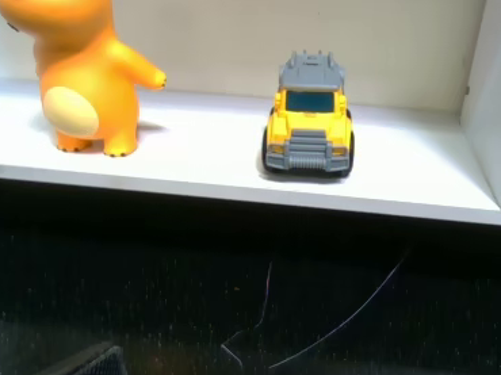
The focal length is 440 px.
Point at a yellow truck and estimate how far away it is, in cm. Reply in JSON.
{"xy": [310, 118], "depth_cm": 28.9}
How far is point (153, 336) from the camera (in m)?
0.310
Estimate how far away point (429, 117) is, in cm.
43.0
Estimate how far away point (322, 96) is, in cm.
28.6
